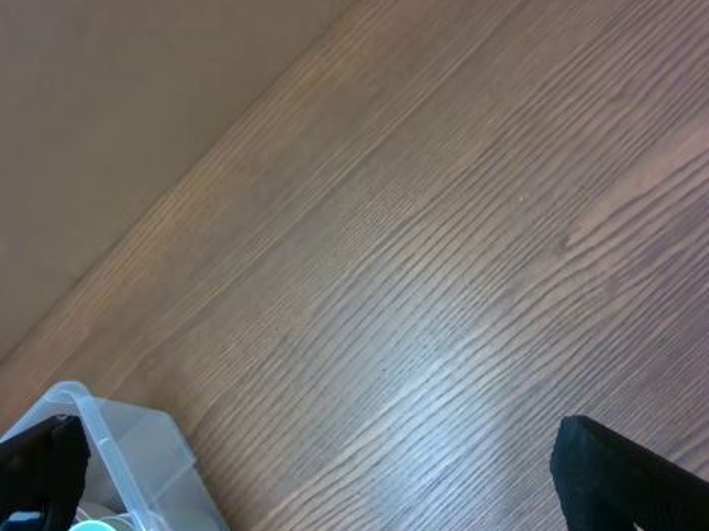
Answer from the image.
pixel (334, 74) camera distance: 577mm
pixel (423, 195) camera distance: 500mm
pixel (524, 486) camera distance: 404mm
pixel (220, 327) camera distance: 525mm
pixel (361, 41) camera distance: 578mm
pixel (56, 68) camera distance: 417mm
